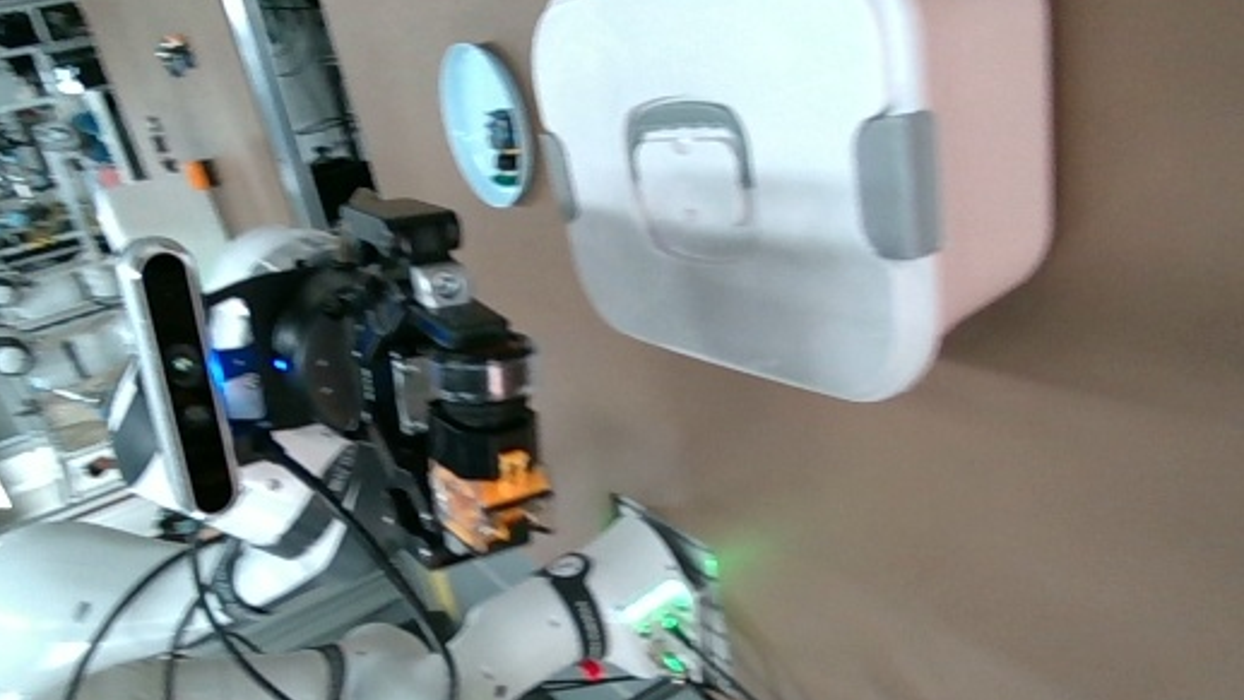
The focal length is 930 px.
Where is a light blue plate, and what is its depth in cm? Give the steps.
Location: (489, 128)
Edge pixels: (467, 44), (507, 205)
Size in the image = √((507 − 467)² + (205 − 44)²) = 166 px
Real size ≈ 18.1 cm
Depth = focal length × real size / size in the image = 930 × 18.1 / 166 = 101.4 cm
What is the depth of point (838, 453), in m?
0.777
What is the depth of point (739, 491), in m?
0.931
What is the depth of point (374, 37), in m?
1.294
